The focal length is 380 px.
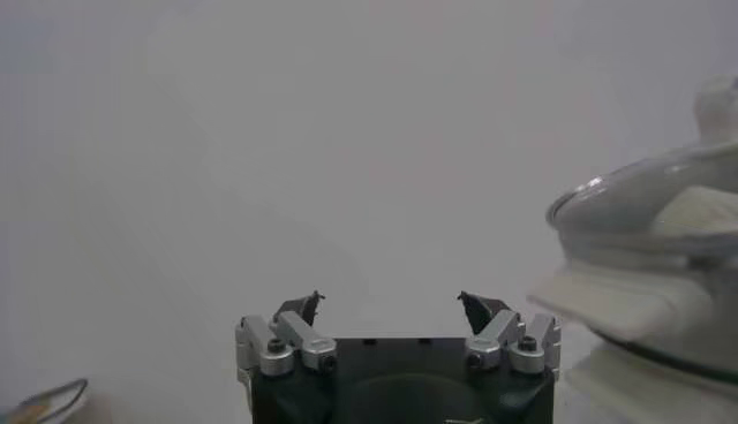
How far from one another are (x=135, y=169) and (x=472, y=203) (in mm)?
465

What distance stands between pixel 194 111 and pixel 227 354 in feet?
1.135

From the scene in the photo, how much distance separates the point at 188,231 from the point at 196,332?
150 mm

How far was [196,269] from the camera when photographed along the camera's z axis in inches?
21.03

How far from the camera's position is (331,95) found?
1.664 feet

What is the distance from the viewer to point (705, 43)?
1.742 ft

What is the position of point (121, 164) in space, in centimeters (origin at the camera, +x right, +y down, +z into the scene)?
(-33.5, -6.6, 50.5)

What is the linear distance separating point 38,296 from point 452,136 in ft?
2.042

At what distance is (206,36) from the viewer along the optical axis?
0.484m

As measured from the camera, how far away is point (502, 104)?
52.2 cm

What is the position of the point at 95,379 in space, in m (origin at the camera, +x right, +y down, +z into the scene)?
(-0.403, 0.242, 0.547)

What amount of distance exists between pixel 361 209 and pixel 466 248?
0.530 ft

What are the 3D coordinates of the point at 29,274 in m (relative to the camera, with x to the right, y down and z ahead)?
(-0.475, 0.085, 0.521)

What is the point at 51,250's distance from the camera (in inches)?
20.39

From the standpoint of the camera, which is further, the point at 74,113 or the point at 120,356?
the point at 120,356

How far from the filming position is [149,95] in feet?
1.614

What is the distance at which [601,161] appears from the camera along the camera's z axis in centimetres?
53.7

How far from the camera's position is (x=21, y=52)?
0.472 m

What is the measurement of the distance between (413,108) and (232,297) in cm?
36.9
